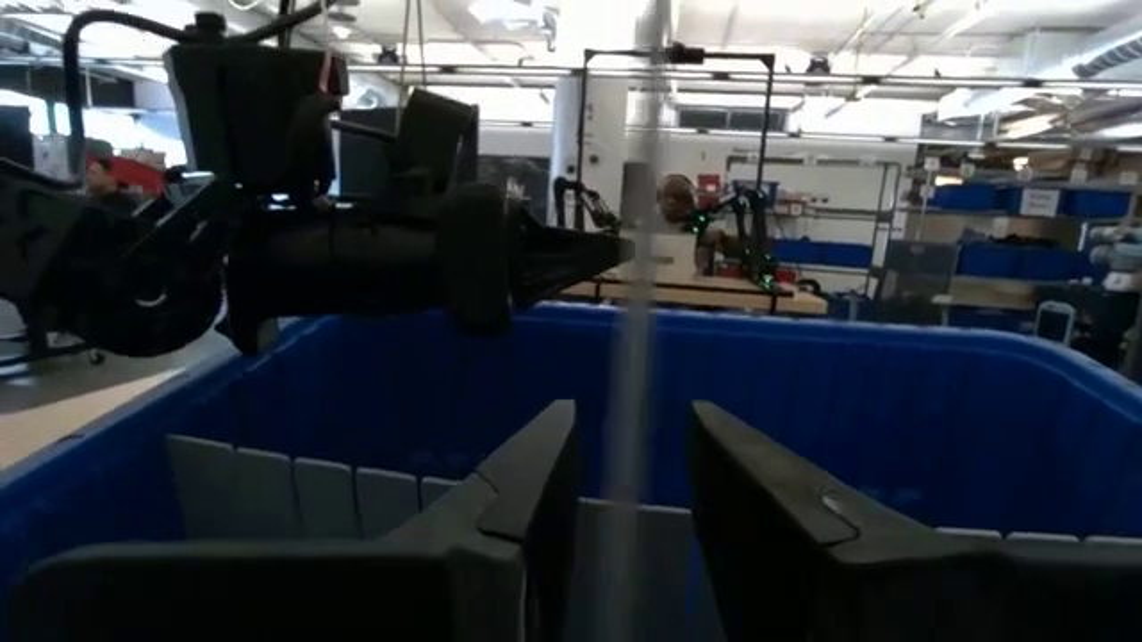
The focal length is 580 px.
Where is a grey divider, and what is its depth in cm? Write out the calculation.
Pixel: (386, 505)
Edge pixels: (357, 502), (416, 502)
Size in the image = 416 − 357 = 59 px
Physical size ≈ 2.8 cm
Depth = focal length × physical size ÷ size in the image = 580 × 2.8 ÷ 59 = 27.5 cm
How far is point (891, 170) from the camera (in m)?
4.960
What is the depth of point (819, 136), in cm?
514.9
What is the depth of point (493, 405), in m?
0.447
